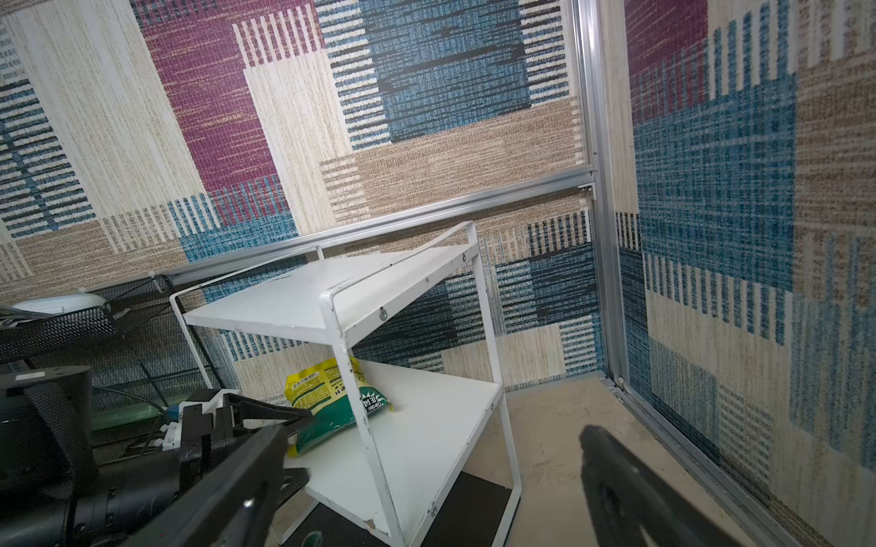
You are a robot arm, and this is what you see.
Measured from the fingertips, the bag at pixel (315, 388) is 38.9 cm away.
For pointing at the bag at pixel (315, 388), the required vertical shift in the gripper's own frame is down.
